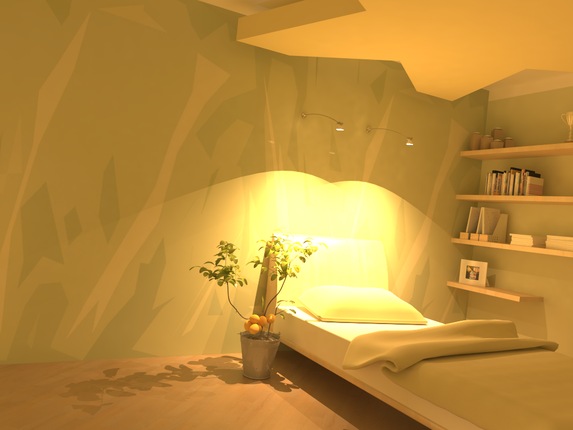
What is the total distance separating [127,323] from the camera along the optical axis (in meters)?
3.21

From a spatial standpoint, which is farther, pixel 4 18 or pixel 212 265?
pixel 212 265

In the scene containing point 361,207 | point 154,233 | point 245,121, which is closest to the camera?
point 154,233

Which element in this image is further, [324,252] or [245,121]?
[324,252]

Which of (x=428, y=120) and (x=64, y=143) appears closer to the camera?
(x=64, y=143)

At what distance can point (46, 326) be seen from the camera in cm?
298

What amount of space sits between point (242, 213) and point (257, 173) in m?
0.32

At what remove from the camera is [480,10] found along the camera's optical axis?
251 centimetres

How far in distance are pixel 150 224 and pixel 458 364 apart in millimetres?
2035

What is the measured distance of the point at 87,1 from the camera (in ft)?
9.84

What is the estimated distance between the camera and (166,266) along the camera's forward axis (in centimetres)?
331

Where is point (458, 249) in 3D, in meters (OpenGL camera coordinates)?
(1.60, -0.33, -4.62)

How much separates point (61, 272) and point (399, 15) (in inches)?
96.5

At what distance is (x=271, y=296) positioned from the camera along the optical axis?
11.7ft

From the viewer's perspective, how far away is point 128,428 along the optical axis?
7.35ft

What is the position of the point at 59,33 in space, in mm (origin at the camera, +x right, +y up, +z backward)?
(-1343, 1071, -2937)

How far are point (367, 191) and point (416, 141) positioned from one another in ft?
2.25

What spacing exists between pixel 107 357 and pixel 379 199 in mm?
2393

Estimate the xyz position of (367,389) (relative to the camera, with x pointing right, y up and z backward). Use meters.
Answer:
(0.41, -0.89, -2.53)

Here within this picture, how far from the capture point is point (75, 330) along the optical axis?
306 centimetres

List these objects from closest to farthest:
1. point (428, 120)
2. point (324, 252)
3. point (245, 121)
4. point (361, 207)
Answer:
point (245, 121) < point (324, 252) < point (361, 207) < point (428, 120)

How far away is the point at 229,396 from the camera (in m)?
2.75

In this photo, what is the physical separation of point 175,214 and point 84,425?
4.79ft
